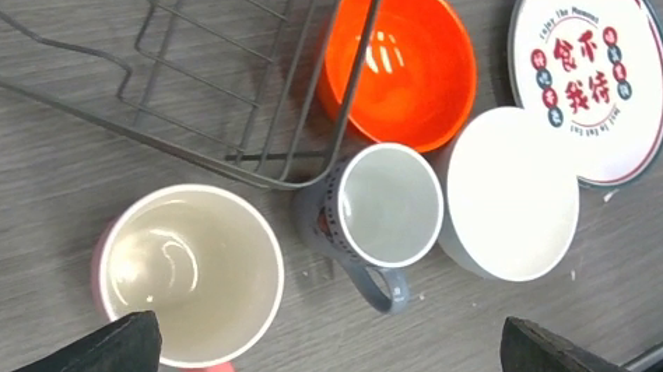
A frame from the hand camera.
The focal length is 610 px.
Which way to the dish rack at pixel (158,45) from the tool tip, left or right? Left, as far as I can tell.
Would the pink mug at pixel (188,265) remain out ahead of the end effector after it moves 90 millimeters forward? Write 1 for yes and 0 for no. 1
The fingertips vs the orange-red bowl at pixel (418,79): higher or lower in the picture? In the picture, the fingertips appear lower than the orange-red bowl at pixel (418,79).
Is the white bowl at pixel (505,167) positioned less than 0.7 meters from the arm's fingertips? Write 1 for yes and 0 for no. 1
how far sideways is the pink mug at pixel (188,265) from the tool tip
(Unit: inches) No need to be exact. Just about 3 inches to the left.
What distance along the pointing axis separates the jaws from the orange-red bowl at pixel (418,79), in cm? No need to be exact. I'd say 27 centimeters.
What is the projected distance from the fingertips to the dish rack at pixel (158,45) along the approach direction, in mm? 245 millimeters more.
